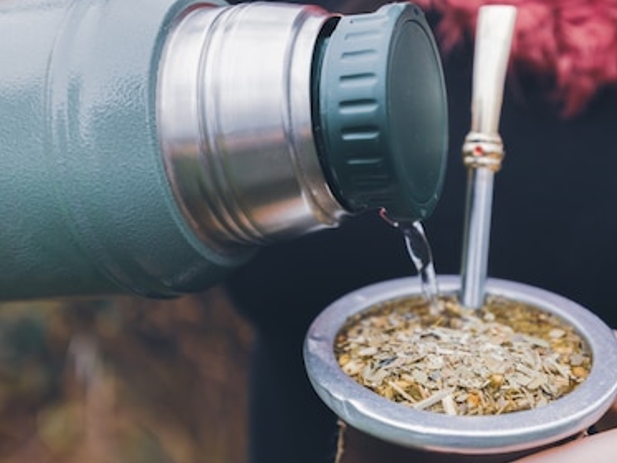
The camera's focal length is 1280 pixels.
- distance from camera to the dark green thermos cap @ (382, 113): 0.301m
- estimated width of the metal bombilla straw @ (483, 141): 0.010m
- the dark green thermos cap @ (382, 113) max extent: 0.050m
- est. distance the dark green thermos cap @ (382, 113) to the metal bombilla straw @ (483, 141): 0.067m
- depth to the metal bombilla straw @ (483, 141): 0.360m
